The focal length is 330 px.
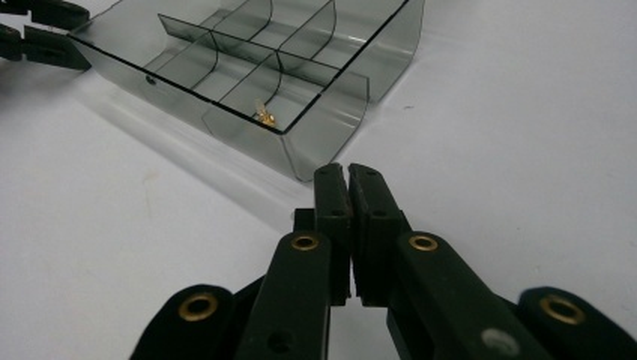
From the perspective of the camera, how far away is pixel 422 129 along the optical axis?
6.71 inches

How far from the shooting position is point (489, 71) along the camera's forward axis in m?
0.19

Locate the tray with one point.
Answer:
(256, 68)

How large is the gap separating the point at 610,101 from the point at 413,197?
0.369 ft

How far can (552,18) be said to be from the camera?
0.20 m

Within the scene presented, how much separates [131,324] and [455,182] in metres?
0.16

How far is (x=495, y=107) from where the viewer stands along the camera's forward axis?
0.17 metres

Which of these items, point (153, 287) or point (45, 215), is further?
point (45, 215)

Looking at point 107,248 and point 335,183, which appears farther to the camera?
point 107,248

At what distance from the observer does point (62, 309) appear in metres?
0.15

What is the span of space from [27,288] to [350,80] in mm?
183

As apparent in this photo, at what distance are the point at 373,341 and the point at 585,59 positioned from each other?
0.620ft

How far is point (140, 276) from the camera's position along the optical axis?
150mm

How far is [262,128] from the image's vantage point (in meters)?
0.13

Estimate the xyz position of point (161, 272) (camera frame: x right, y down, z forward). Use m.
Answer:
(-0.072, 0.043, 0.150)

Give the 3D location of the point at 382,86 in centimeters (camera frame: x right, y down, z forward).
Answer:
(3.5, -5.1, 17.8)

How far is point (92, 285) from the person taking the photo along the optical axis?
152mm
